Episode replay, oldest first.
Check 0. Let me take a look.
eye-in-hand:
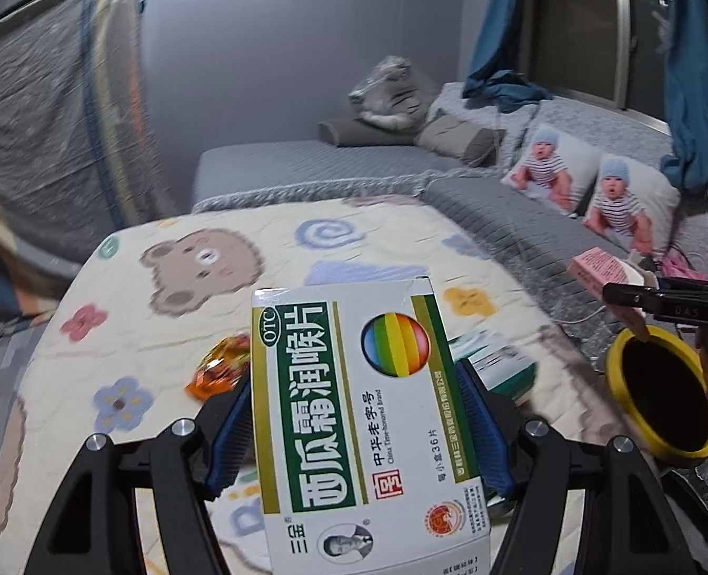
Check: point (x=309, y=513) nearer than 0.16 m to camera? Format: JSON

{"value": true}

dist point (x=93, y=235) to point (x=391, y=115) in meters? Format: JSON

{"value_m": 1.85}

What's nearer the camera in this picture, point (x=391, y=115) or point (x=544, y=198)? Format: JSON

{"value": "point (x=544, y=198)"}

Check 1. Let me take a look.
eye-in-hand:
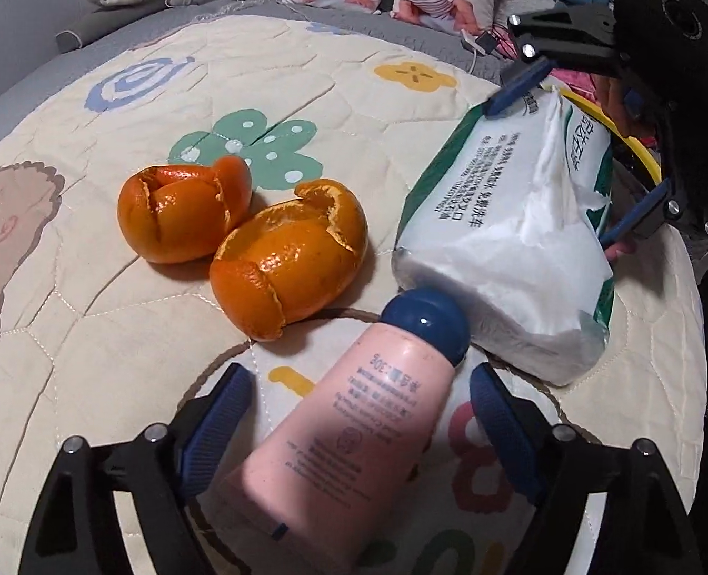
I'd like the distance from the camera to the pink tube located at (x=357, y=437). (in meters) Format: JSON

{"value_m": 0.09}

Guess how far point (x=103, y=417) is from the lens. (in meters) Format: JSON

{"value_m": 0.09}

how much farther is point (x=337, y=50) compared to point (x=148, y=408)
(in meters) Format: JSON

{"value_m": 0.15}

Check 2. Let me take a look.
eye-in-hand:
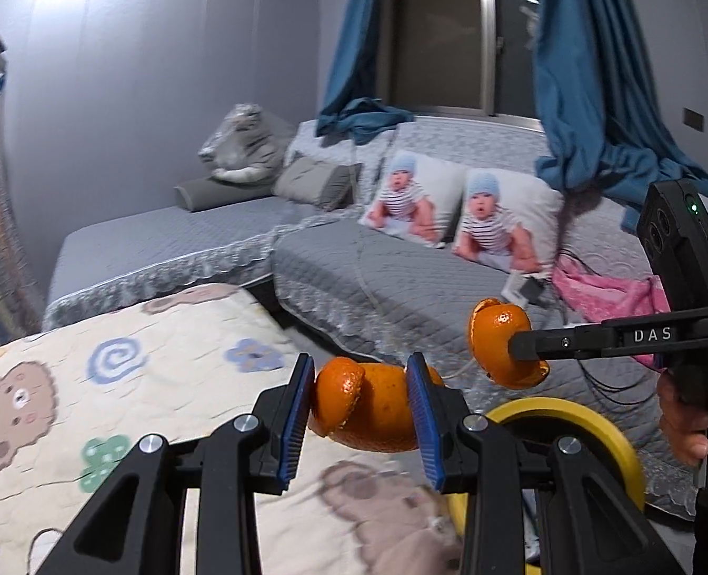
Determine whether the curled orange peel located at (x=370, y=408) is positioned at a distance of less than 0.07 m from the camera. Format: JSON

{"value": false}

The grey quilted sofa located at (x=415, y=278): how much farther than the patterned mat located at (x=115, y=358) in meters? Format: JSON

{"value_m": 0.55}

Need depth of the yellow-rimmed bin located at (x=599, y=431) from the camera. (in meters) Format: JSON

{"value_m": 0.32}

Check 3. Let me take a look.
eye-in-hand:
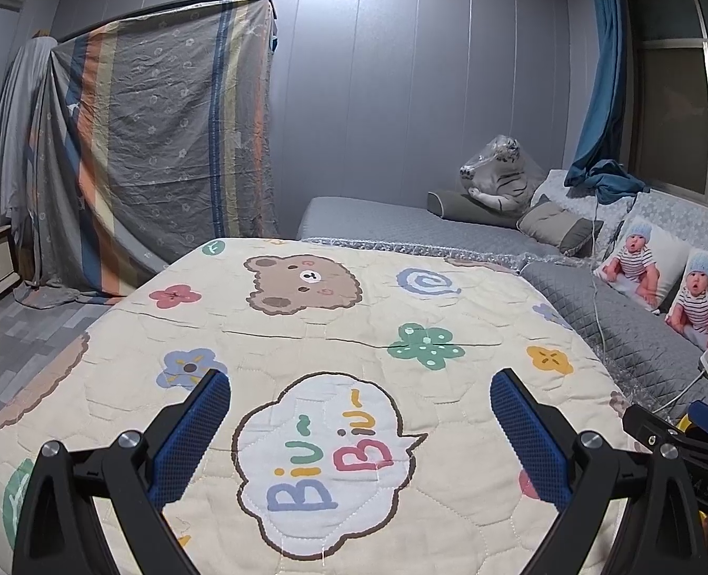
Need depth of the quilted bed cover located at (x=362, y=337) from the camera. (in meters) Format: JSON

{"value_m": 0.40}

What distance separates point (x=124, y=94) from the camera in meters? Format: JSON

{"value_m": 1.15}

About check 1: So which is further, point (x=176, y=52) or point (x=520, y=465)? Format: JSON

{"value": "point (x=176, y=52)"}

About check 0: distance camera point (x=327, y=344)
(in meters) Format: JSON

{"value_m": 0.10}

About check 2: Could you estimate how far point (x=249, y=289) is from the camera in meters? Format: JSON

{"value_m": 1.27}

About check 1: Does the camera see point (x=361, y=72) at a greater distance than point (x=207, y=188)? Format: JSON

{"value": true}

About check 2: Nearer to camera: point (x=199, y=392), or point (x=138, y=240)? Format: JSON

{"value": "point (x=199, y=392)"}

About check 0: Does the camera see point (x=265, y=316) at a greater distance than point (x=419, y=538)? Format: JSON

{"value": true}

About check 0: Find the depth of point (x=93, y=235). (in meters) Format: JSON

{"value_m": 1.18}

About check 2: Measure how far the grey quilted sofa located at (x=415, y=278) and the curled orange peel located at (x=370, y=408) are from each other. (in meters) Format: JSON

{"value_m": 0.85}

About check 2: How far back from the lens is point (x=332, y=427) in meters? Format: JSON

{"value_m": 0.11}

